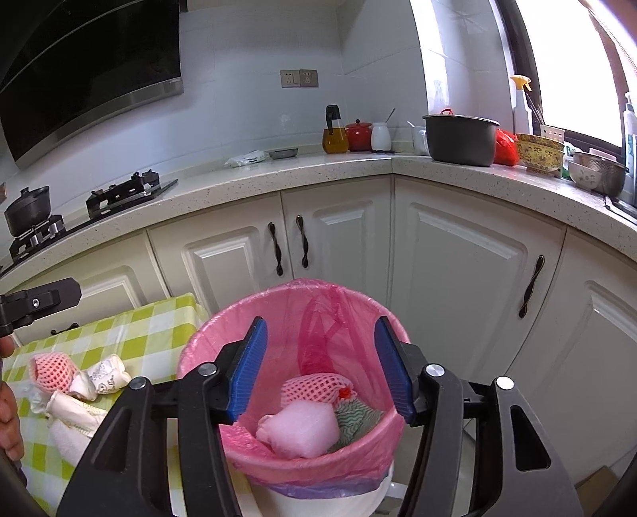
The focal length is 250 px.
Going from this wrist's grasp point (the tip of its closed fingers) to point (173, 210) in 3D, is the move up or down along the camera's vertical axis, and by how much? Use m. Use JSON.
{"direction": "up", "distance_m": 0.133}

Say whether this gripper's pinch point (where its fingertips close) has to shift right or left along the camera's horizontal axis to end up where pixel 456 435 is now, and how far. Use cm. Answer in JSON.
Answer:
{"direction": "right", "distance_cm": 3.6}

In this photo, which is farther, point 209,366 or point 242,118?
point 242,118

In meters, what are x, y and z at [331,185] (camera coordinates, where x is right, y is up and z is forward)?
(0.026, 0.176, 0.537)

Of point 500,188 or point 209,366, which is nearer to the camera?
point 209,366

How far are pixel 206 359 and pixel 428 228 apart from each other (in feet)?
1.718

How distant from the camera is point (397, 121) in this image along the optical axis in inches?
29.90

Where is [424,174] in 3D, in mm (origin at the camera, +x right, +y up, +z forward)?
(223, 189, 469)

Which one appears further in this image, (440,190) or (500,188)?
(440,190)

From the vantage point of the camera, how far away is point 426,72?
0.564 meters

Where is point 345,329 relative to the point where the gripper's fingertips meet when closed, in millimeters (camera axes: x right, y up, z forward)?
(34, -54, 195)

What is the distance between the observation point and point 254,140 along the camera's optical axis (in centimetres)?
92.2

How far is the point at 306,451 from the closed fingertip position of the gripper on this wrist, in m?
0.199

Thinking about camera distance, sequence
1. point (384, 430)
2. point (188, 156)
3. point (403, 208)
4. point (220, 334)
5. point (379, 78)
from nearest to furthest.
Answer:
point (384, 430), point (220, 334), point (403, 208), point (379, 78), point (188, 156)

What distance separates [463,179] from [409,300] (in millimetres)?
407

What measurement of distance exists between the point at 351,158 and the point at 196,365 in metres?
0.553

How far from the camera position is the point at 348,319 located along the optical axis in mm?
315

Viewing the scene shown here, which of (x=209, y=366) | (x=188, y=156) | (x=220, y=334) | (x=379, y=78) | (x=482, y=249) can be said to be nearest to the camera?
(x=209, y=366)

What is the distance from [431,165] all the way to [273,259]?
1.324 ft

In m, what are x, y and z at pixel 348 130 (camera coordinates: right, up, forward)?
(0.110, 0.507, 0.841)

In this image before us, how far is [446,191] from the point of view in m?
0.453

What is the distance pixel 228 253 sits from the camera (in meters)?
0.503

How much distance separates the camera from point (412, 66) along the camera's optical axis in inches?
22.98

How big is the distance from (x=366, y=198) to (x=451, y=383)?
1.871ft

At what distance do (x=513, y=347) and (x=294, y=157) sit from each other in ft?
3.050

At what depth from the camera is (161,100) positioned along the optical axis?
0.671 meters

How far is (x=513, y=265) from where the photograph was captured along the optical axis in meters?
0.347
